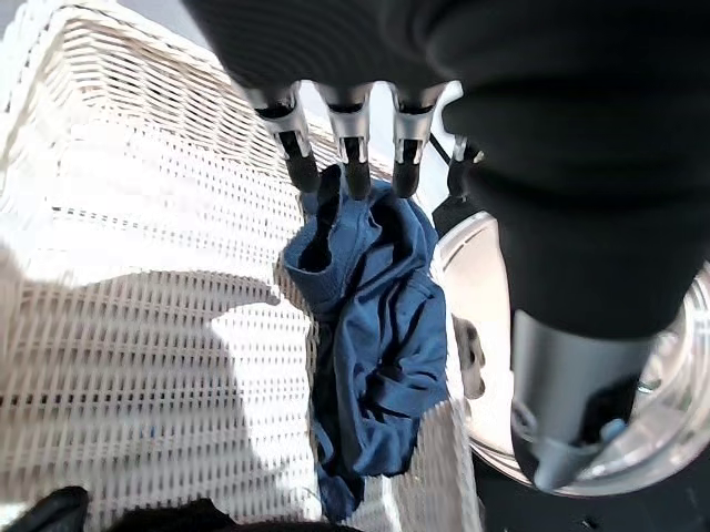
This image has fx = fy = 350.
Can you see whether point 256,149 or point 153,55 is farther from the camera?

point 256,149

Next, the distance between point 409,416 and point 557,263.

roughly 21.0 cm

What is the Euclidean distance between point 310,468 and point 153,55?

roughly 29.5 cm

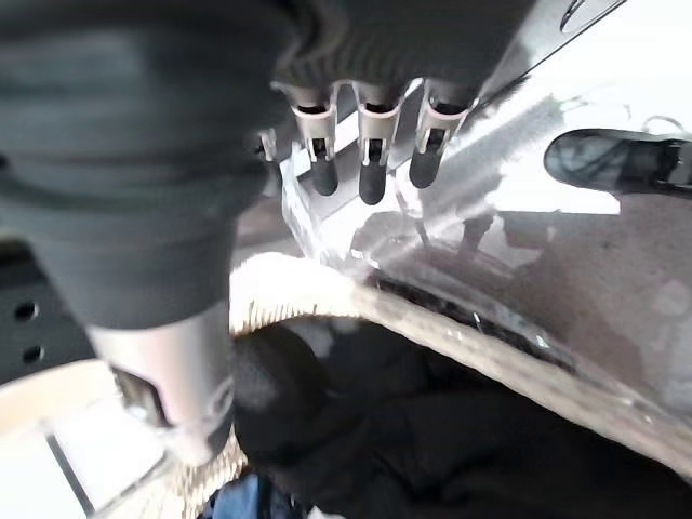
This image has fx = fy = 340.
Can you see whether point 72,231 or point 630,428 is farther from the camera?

point 630,428

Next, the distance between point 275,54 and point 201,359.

roughly 5.7 cm

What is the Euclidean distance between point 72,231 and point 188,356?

roughly 3.1 cm

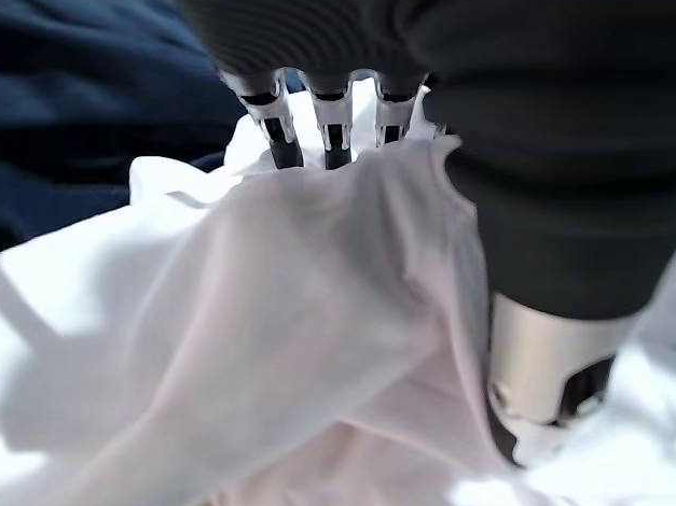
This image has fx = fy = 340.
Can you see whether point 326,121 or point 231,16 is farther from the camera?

point 326,121

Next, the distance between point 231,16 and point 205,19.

roughly 0.6 cm

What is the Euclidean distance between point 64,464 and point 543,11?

roughly 15.8 cm

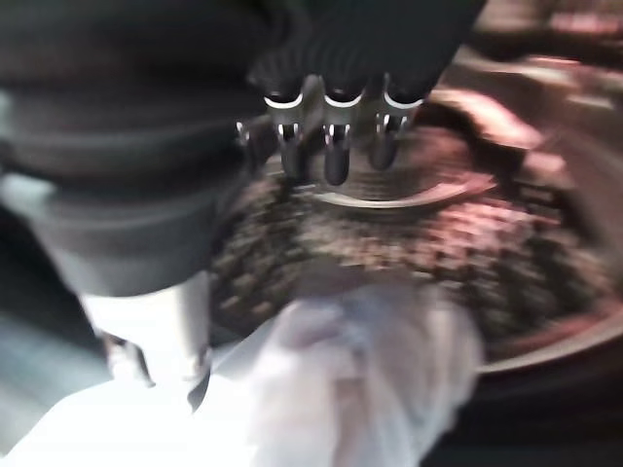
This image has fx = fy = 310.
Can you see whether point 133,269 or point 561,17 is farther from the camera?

point 561,17

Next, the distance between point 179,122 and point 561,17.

roughly 25.6 cm

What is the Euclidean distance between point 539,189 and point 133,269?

roughly 22.9 cm

